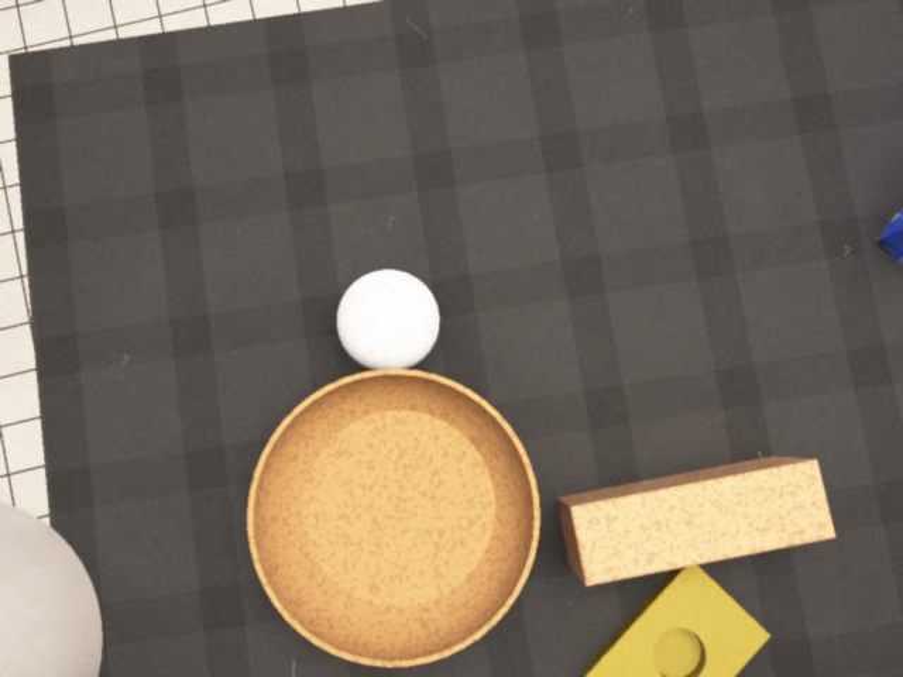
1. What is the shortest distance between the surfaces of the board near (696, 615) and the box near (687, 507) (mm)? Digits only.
4
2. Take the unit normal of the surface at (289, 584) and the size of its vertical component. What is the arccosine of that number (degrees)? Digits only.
68
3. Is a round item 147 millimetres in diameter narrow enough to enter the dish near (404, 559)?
no
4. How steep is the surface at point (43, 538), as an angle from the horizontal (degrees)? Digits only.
90
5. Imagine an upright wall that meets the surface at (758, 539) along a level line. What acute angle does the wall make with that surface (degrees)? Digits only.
90
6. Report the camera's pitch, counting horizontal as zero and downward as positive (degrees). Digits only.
83
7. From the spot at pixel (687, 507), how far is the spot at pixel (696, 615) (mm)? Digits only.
55
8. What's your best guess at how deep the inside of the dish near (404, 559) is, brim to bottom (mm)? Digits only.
29
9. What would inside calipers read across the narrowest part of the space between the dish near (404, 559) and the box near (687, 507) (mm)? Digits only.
10
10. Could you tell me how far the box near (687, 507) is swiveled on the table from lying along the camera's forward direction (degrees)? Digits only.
80
